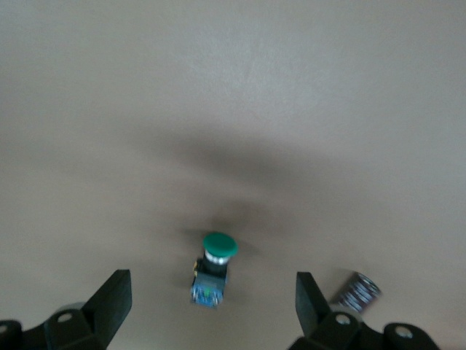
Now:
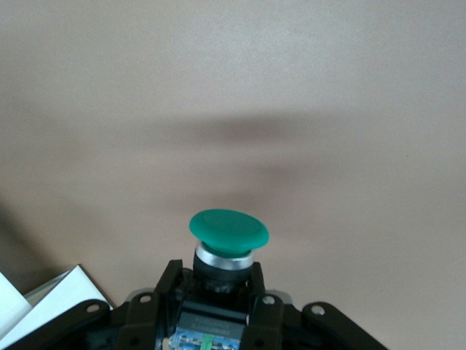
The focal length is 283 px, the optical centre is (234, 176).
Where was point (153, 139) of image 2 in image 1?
[10, 102]
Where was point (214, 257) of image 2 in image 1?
moved
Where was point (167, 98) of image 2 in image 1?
[35, 65]
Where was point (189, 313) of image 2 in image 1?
moved
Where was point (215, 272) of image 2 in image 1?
moved
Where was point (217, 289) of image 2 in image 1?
moved
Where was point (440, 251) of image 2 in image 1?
[265, 315]
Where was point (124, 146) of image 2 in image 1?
out of view
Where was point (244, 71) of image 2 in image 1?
[121, 70]
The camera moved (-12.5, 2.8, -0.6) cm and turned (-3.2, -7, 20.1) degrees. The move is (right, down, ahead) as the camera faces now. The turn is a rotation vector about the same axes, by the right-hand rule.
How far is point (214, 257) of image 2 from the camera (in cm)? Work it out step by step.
Same point in image 1: it moved, so can't triangulate
Depth by eye ≈ 13.2 cm
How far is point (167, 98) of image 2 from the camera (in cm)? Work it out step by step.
Same point in image 1: (35, 65)
Lens distortion: small
Corrected for the turn = (35, 65) rotated by (3.2, 7, -20.1) degrees = (54, 122)
Disparity in x = 54 - 167 = -113 px
Pixels from centre = 54 - 234 = -180 px
Depth = (focal length · move right - pixels from centre · move ahead) / disparity = (283 · (-12.5) - (-180) · (-0.6)) / (-113) = (-3537.5 - 108) / (-113) = -3645.5 / (-113) = 32.3 cm
